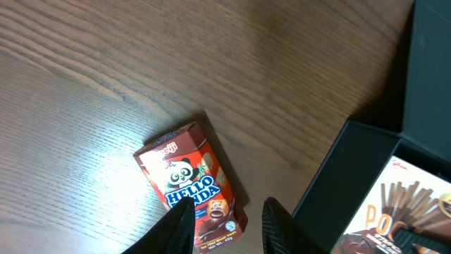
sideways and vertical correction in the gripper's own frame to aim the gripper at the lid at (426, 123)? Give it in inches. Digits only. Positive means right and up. (8.1, -1.0)
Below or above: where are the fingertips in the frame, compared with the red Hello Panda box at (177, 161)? below
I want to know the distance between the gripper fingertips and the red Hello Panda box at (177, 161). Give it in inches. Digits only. 6.0
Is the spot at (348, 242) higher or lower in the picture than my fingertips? lower
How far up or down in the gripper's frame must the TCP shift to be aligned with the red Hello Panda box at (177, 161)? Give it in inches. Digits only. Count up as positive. -2.5
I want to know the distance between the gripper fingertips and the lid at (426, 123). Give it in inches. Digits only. 9.8
